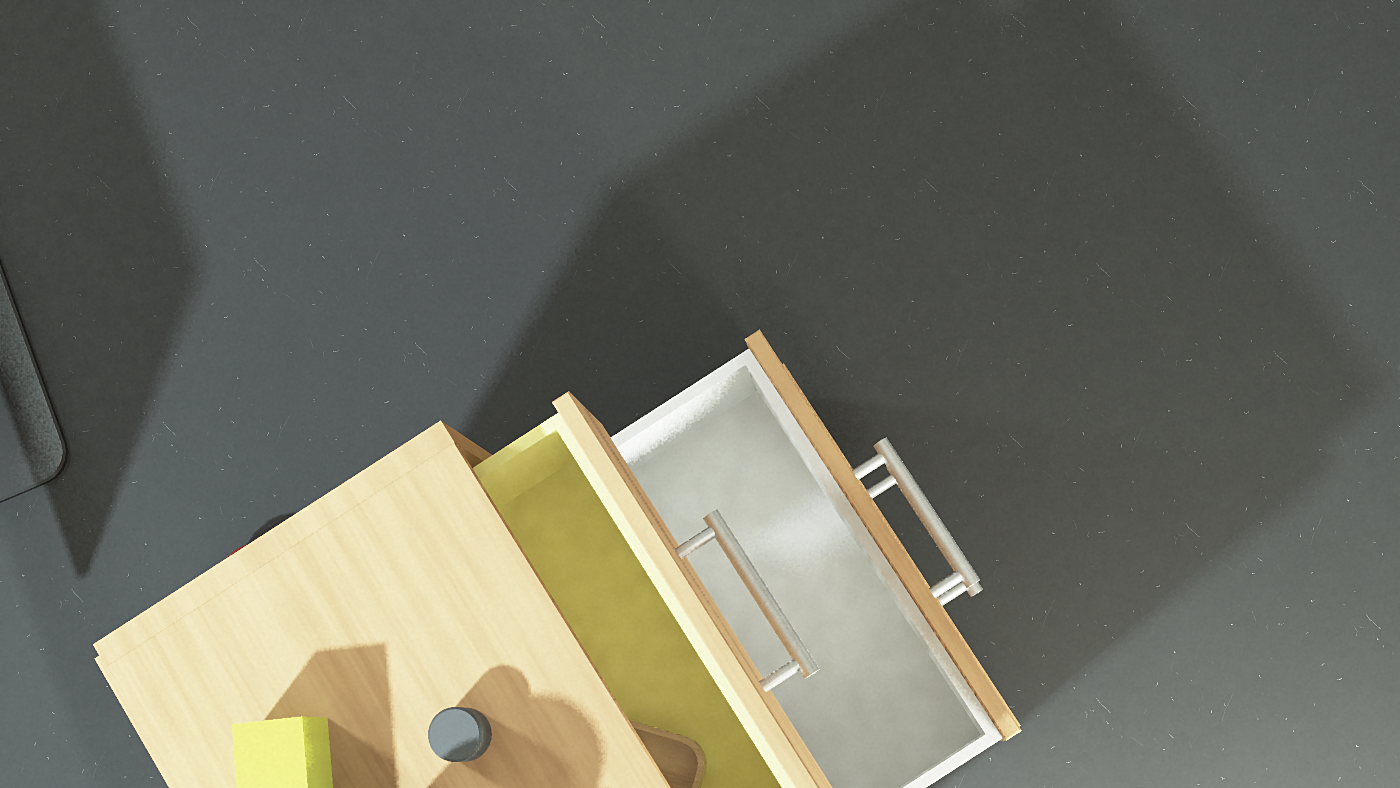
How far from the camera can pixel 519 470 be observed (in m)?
1.475

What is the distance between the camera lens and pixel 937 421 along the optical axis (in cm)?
188.8

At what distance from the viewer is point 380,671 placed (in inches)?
53.93

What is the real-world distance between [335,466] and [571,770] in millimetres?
639

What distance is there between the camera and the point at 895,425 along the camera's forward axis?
6.203ft

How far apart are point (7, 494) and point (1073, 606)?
874 millimetres

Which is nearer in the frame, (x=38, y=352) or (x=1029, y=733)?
(x=1029, y=733)

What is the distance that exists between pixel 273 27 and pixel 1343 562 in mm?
982

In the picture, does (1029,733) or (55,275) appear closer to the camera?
(1029,733)

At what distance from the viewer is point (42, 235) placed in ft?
6.496

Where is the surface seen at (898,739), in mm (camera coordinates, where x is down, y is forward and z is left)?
(245, 1669, -141)

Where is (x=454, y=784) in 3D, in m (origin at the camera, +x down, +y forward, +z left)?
(0.225, 1.356, 0.142)

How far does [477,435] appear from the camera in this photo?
1.921m

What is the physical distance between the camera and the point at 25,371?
1.954 metres

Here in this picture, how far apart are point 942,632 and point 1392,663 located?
0.487m

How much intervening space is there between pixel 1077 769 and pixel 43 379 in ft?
2.964

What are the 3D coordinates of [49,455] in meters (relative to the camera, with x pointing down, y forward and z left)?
(0.051, 1.941, 0.537)

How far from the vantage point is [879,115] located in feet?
6.328

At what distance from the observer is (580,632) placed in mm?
1530

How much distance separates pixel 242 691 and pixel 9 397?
2.212ft
